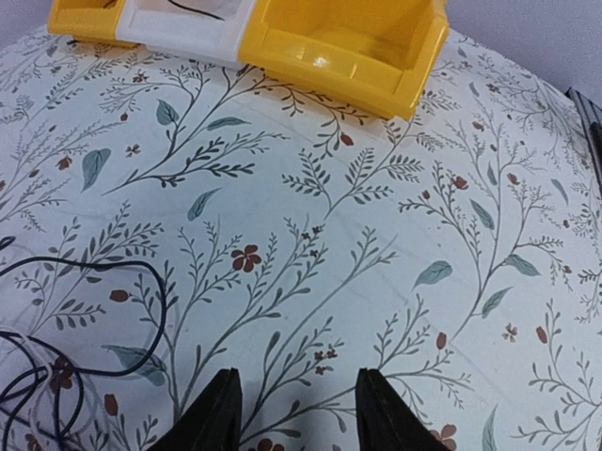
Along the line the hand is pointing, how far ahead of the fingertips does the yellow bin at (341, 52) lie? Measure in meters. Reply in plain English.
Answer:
To be level with the yellow bin at (341, 52), the gripper must still advance 0.142m.
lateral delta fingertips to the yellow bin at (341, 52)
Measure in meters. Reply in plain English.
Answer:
In the left-right direction, the yellow bin at (341, 52) is displaced from the claw by 0.026m to the right.
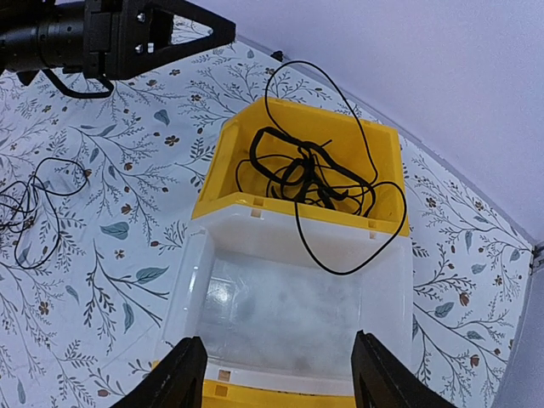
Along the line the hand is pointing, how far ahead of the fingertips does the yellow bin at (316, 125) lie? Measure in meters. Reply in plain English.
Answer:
To be level with the yellow bin at (316, 125), the gripper must still advance 0.217m.
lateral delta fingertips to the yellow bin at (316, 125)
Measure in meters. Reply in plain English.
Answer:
In the left-right direction, the yellow bin at (316, 125) is displaced from the claw by 0.042m to the right.
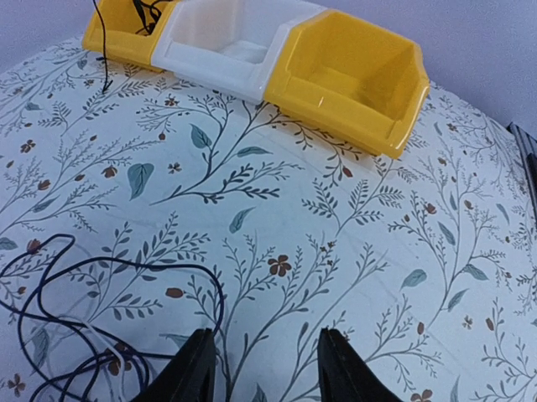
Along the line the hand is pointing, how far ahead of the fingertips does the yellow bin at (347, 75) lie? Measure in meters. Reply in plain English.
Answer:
To be level with the yellow bin at (347, 75), the gripper must still advance 0.308m.
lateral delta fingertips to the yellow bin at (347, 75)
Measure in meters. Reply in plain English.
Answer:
In the left-right direction, the yellow bin at (347, 75) is displaced from the claw by 0.104m to the right.
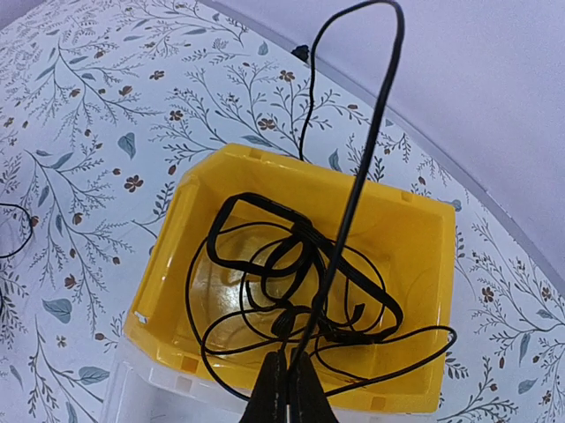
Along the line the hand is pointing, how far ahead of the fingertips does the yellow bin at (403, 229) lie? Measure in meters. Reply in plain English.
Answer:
To be level with the yellow bin at (403, 229), the gripper must still advance 0.095m.
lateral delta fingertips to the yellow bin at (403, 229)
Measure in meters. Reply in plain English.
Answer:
In the left-right direction, the yellow bin at (403, 229) is displaced from the claw by 0.074m to the right.
